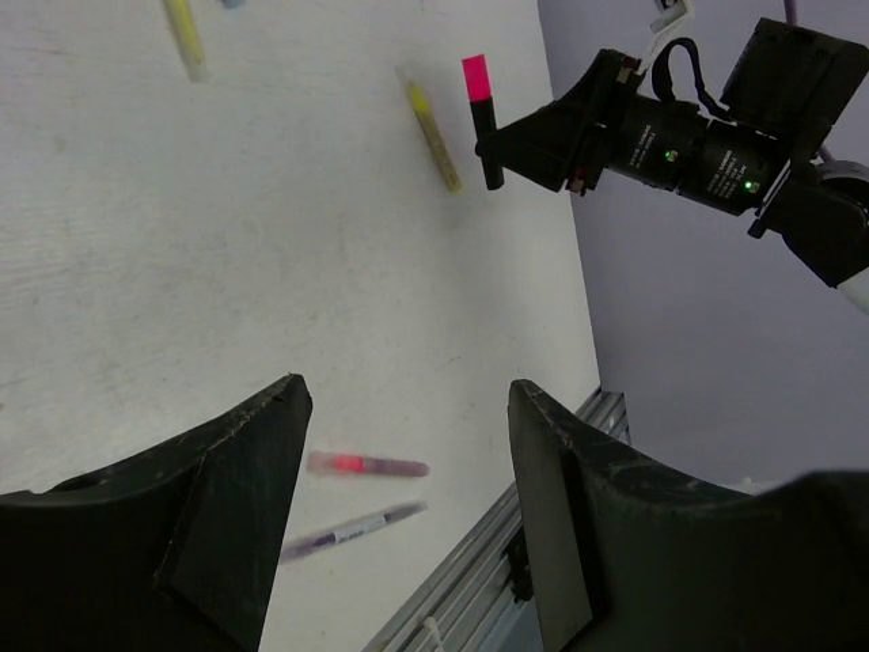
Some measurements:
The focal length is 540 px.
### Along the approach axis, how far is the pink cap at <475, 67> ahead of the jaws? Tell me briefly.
The pink cap at <475, 67> is 13.2 in ahead.

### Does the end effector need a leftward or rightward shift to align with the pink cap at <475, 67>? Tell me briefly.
Looks like right.

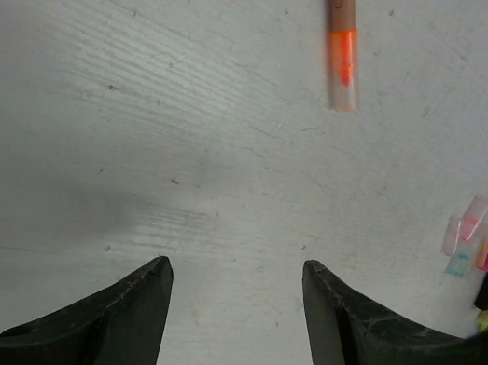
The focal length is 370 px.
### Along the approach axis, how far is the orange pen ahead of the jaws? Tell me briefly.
The orange pen is 4.0 in ahead.

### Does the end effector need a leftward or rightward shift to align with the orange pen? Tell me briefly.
Looks like right.

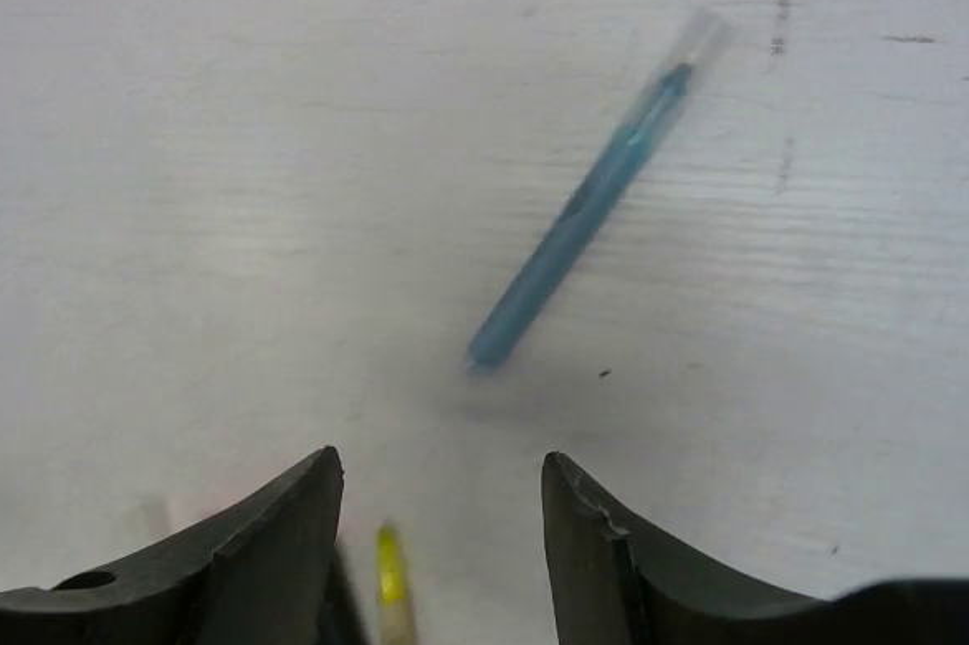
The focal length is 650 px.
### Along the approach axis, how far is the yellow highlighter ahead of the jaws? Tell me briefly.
The yellow highlighter is 0.4 in ahead.

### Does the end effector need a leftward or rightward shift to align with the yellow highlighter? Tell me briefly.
Looks like left.

